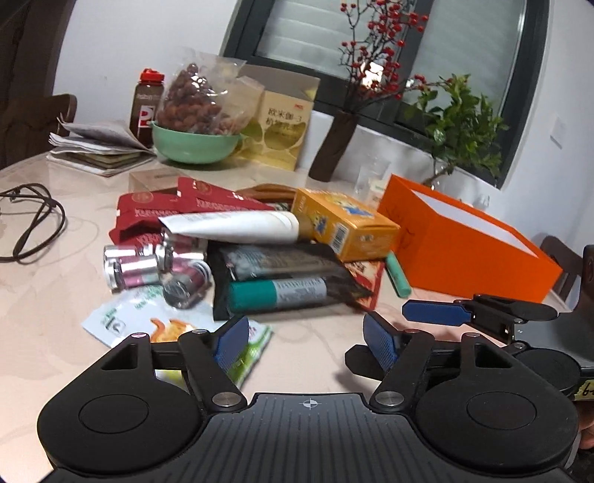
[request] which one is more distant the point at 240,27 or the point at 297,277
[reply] point at 240,27
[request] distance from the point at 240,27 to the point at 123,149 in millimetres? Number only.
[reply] 439
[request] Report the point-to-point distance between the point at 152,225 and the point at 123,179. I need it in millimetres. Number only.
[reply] 198
